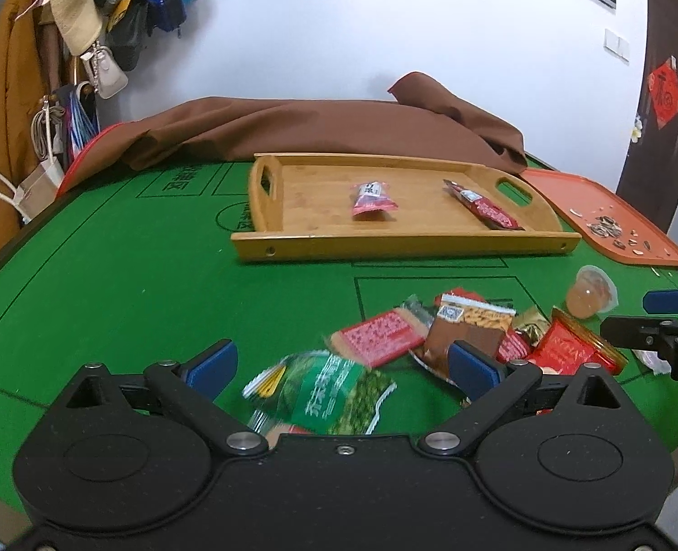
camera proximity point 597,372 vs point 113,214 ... point 597,372
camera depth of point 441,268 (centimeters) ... 30
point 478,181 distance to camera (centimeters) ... 49
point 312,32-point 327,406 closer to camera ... point 327,406
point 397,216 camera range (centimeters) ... 36
